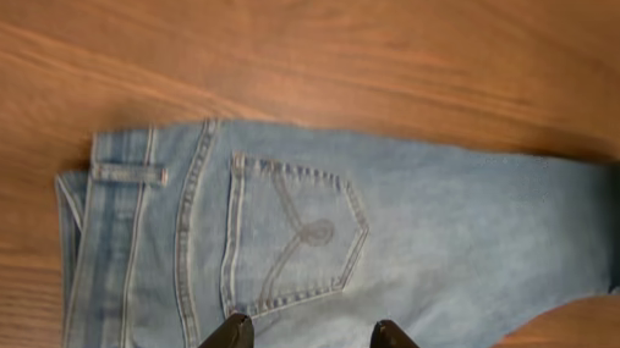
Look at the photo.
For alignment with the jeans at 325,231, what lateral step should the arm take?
1.1 centimetres to the right
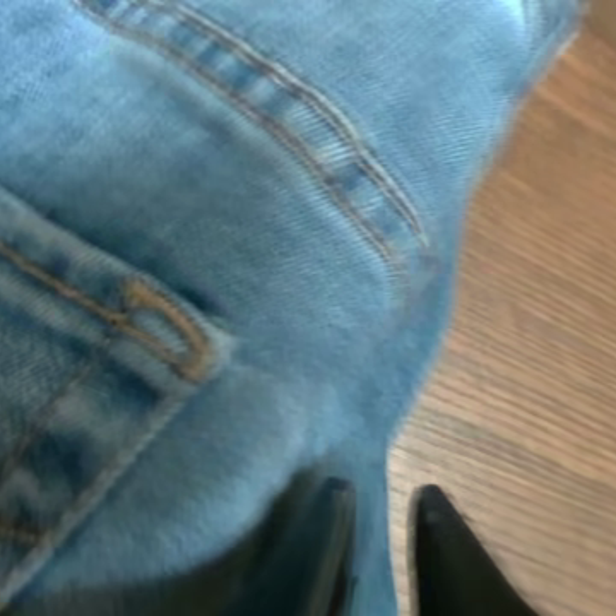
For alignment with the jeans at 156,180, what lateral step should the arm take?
5.6 centimetres to the left
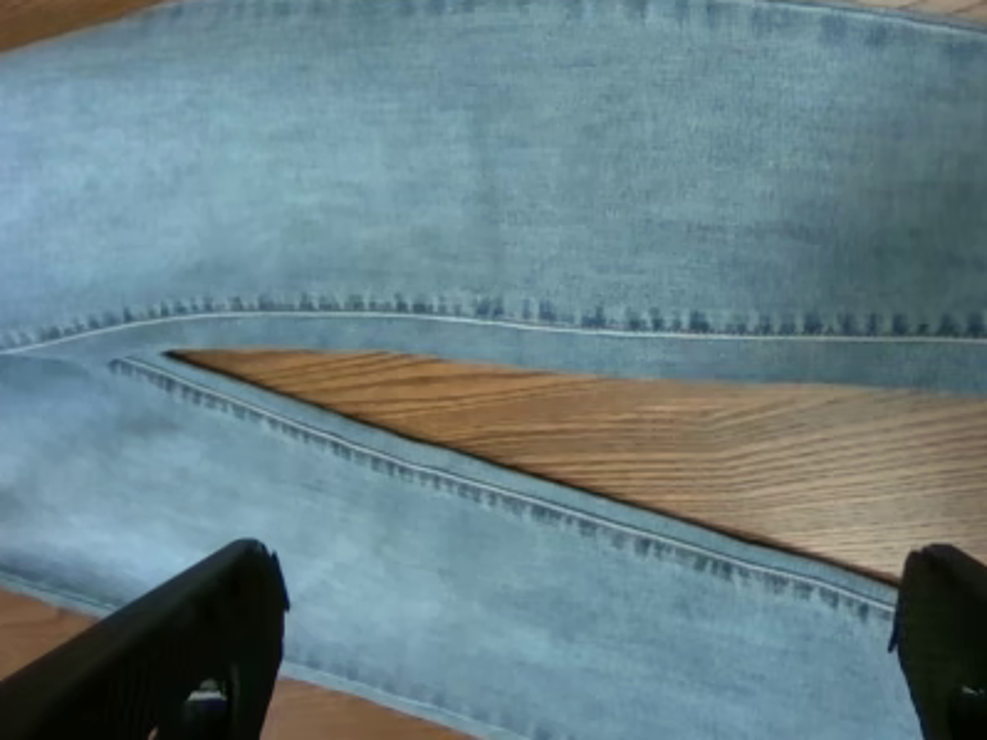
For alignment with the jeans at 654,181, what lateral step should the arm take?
2.5 centimetres to the right
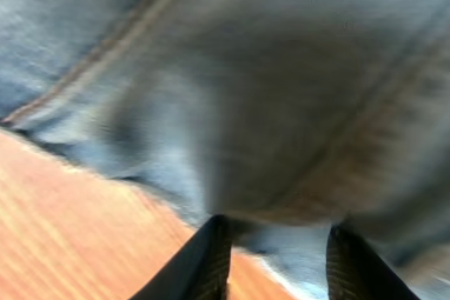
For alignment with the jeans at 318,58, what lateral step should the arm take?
1.0 centimetres to the right
